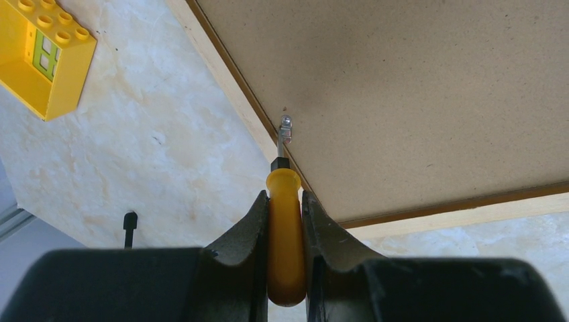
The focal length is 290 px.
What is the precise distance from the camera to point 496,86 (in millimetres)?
155

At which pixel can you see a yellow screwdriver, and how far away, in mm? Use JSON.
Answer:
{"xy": [286, 248], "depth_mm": 104}

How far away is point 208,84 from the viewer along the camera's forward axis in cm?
23.0

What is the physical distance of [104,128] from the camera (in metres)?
0.304

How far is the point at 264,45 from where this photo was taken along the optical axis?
0.187m

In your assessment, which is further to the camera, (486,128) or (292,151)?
(292,151)

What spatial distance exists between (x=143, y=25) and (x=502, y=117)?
253mm

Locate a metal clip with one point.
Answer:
(286, 129)

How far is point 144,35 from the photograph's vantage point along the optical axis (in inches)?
8.85

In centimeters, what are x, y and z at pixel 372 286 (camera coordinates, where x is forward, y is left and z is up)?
(4.3, -1.2, -1.9)

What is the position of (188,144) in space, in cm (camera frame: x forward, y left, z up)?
(27.5, 9.5, 1.6)

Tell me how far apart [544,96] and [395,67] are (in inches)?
3.04

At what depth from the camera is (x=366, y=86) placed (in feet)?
0.590

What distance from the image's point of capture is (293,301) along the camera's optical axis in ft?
0.313

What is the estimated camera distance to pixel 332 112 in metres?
0.197

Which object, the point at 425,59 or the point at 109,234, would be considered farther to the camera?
the point at 109,234

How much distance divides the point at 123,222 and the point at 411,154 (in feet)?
1.274

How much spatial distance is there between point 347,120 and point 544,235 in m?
0.163

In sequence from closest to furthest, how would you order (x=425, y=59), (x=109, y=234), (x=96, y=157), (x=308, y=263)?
1. (x=308, y=263)
2. (x=425, y=59)
3. (x=96, y=157)
4. (x=109, y=234)
